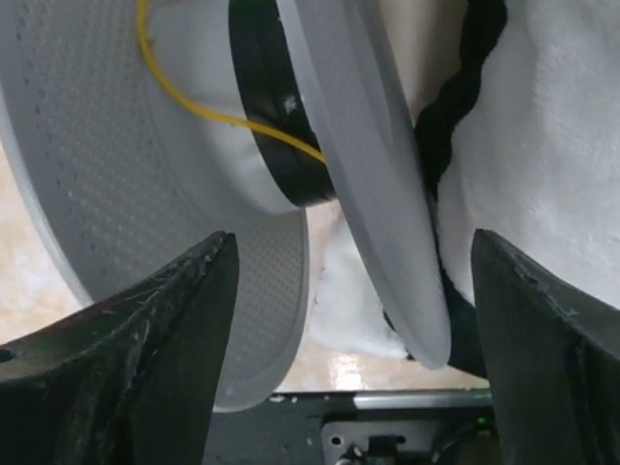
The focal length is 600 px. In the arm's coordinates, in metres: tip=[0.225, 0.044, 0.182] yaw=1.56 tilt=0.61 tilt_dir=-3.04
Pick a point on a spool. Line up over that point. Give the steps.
Spool: at (140, 175)
Going straight down, the gripper lands at: (384, 112)
Offset right in the image: about -0.056 m
Offset up in the image: about 0.013 m, ignoring height (the point only appears below the landing spot because of the viewpoint)
Image right, in the arm's axes = (cos(yaw), sin(yaw)) = (cos(1.56), sin(1.56)) = (0.011, 1.000)
Image up, in the arm's axes = (-sin(yaw), cos(yaw)) = (-1.000, 0.011)
Move = offset right * image right + offset up * image up = -0.056 * (0.011, 1.000) + 0.013 * (-1.000, 0.011) = (-0.014, -0.056) m
New position = tip + move = (0.225, 0.044) + (-0.014, -0.056) = (0.211, -0.012) m
Length of the move = sqrt((-0.014)^2 + (-0.056)^2) = 0.058 m
Lined up to begin with (within 0.02 m)? 0.058 >= 0.02, so no
